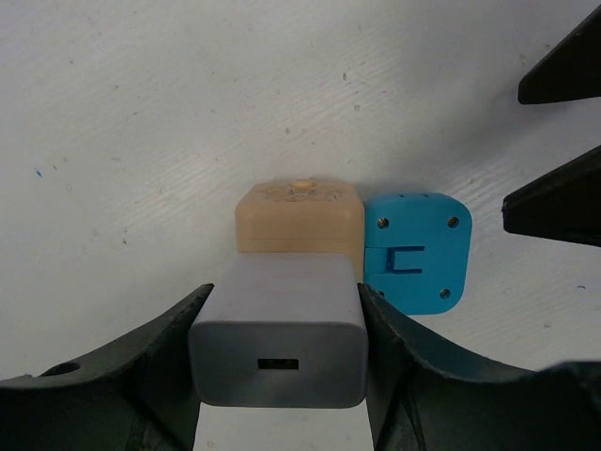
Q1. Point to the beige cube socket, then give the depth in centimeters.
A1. 299,218, 15.4cm

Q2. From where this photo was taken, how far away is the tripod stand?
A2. I can't find the tripod stand in this picture.

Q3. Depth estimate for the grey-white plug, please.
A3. approximately 10.4cm

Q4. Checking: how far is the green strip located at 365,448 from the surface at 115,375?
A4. I don't see any green strip in this image.

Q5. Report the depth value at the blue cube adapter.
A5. approximately 18.9cm

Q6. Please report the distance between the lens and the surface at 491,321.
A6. approximately 22.8cm

